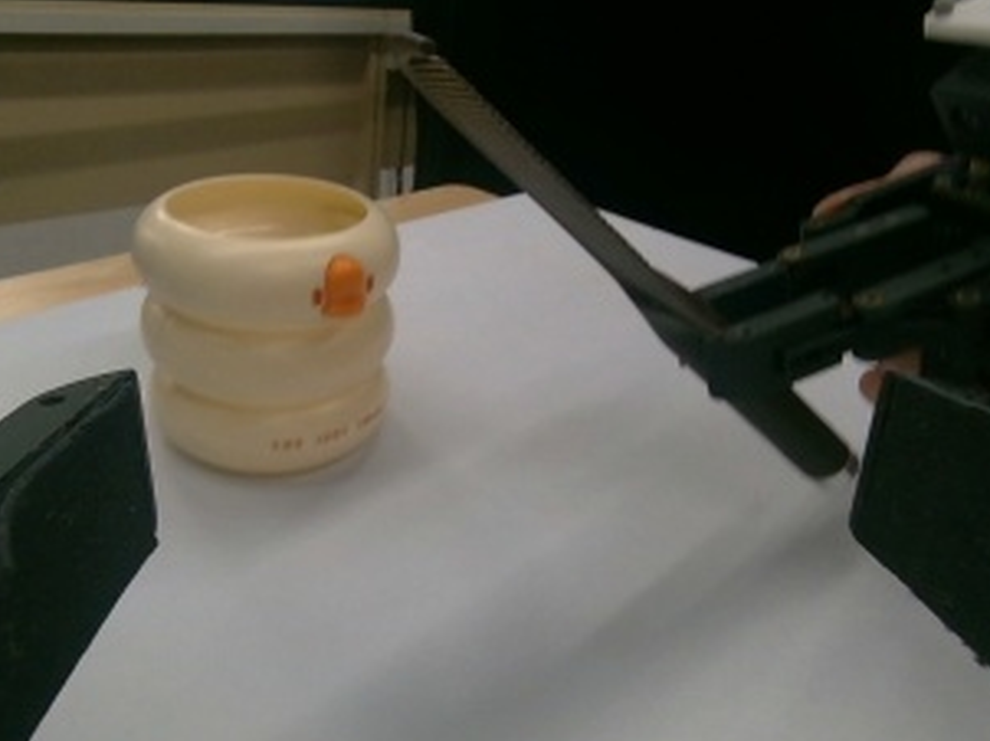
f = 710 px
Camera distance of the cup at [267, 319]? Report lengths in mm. Somewhere near 250 mm.
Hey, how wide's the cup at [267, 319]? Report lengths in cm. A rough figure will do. About 10 cm, judging by the image.
